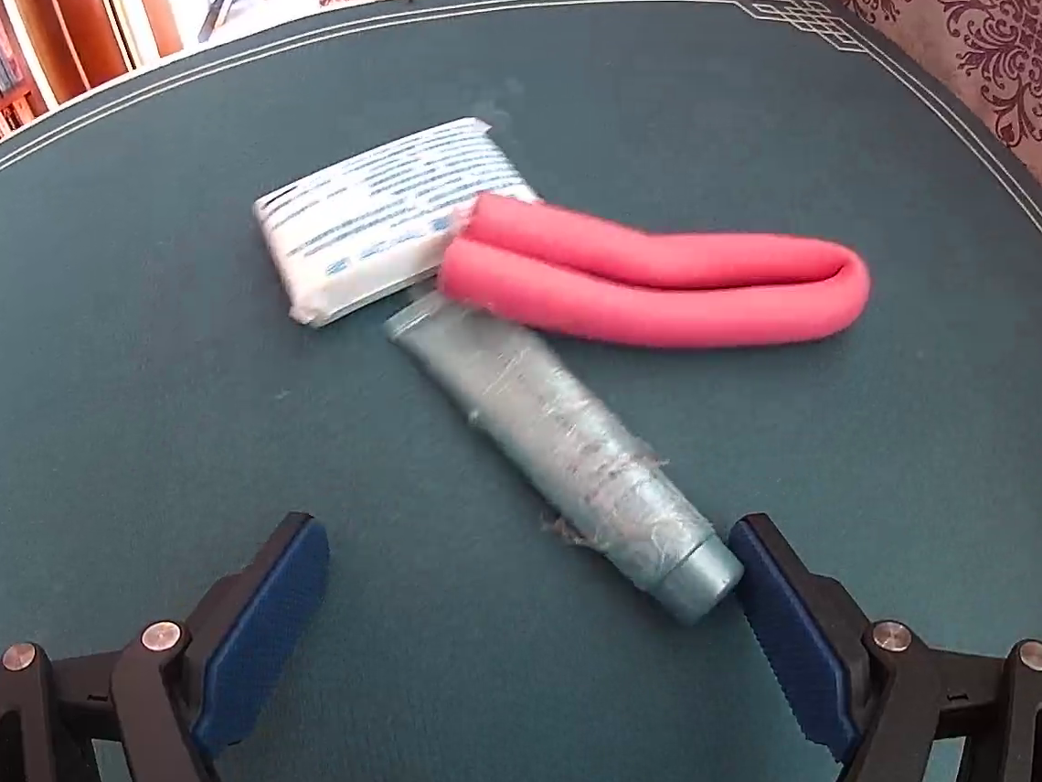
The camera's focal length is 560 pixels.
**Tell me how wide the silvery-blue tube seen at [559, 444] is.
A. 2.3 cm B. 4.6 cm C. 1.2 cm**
A

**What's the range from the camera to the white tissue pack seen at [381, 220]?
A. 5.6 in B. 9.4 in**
A

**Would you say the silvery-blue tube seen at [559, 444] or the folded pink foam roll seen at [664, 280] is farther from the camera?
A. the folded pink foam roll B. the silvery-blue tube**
A

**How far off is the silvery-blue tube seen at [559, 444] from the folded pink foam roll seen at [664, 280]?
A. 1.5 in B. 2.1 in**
B

